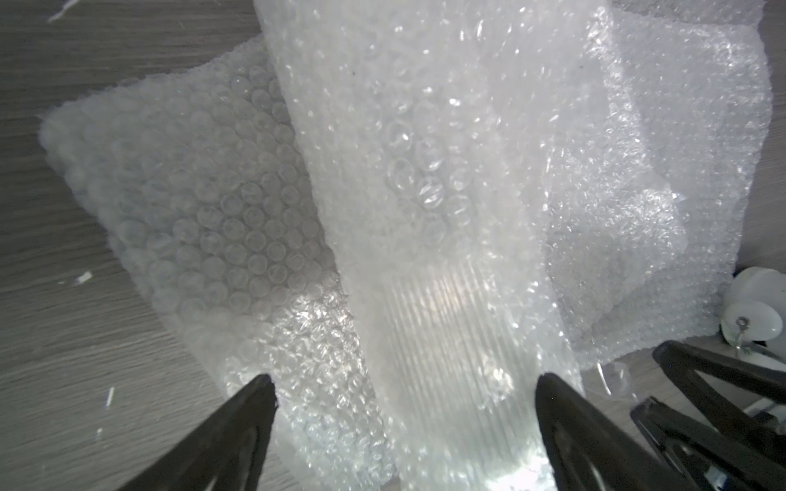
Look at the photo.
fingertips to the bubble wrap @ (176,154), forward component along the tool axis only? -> 6.6 cm
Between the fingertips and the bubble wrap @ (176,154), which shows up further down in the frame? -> The fingertips
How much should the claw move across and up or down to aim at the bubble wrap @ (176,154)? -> Left 10.3 cm, up 6.3 cm
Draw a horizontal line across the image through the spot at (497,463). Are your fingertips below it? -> No
